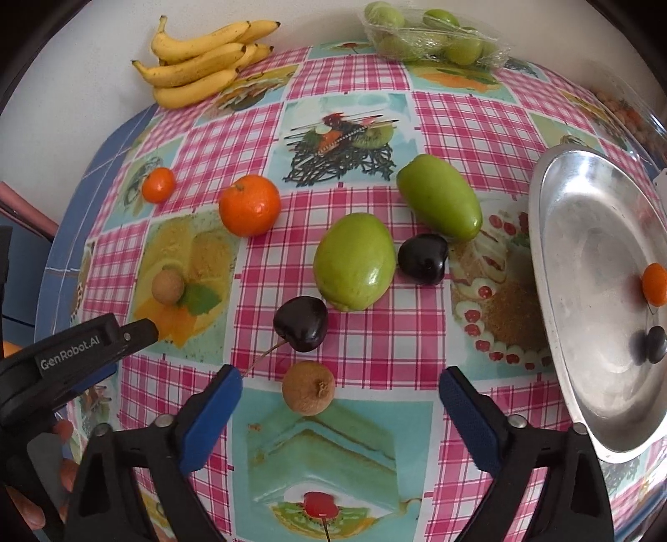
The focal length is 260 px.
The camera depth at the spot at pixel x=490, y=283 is 5in.
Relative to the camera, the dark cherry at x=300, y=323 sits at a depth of 5in.
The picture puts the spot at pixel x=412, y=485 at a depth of 4in.
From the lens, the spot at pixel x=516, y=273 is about 5in away.
